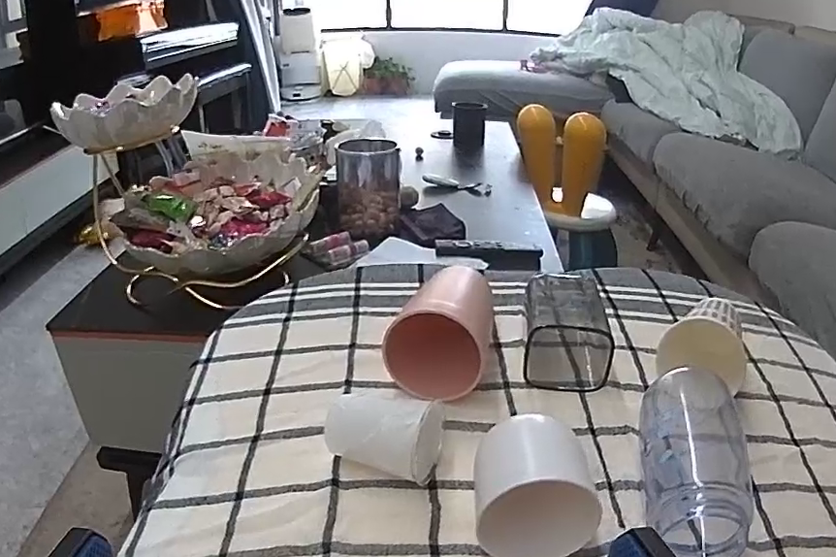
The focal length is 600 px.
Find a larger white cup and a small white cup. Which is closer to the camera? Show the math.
Larger white cup: at (534, 503), depth ≈ 28.8 cm
Small white cup: at (386, 437), depth ≈ 34.9 cm
Depths: 28.8 < 34.9
Closer: larger white cup
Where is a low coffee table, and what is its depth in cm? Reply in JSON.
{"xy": [513, 210], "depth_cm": 101.0}
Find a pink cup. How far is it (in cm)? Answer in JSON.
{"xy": [437, 335], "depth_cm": 42.6}
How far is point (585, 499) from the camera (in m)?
0.283
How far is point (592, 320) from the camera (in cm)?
41.7
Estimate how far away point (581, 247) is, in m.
1.447
